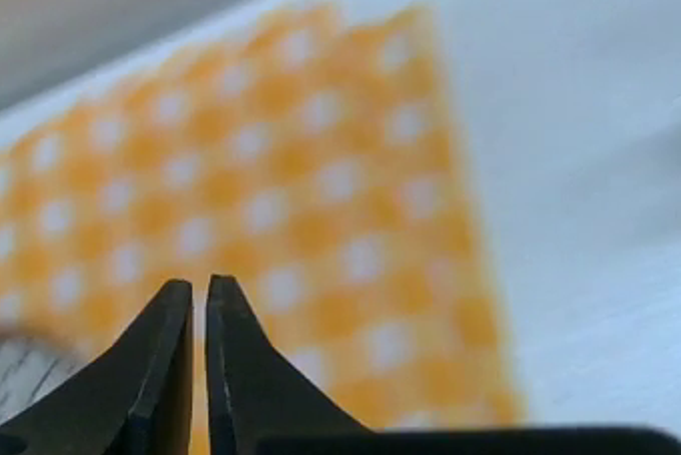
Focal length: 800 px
With respect to the fingers, the fabric @ 285,157 is located on the right.
The fabric @ 285,157 is at a depth of 52.1cm.
